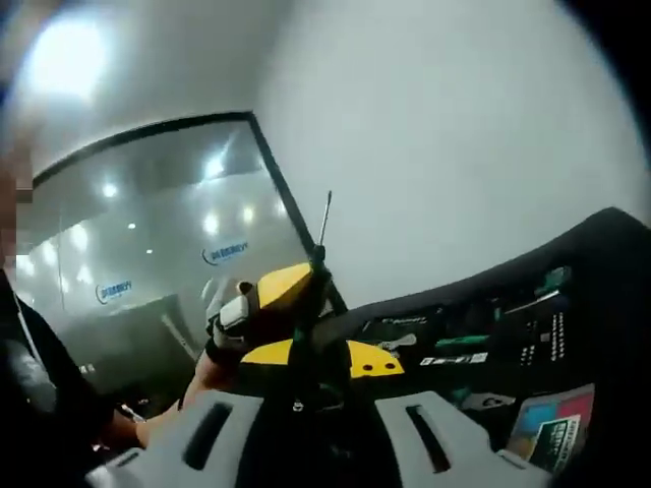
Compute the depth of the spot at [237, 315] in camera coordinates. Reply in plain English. It's roughly 153 millimeters from the lens.
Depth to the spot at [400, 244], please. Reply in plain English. 739 millimeters from the camera.
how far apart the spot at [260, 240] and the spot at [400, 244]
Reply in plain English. About 703 millimeters, straight-line.
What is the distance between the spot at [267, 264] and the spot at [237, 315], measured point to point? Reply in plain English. About 942 millimeters, straight-line.
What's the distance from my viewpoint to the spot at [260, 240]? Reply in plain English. 1099 millimeters or so.
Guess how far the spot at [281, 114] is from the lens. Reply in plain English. Around 1059 millimeters.
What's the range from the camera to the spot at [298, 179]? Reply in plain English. I'd estimate 1118 millimeters.
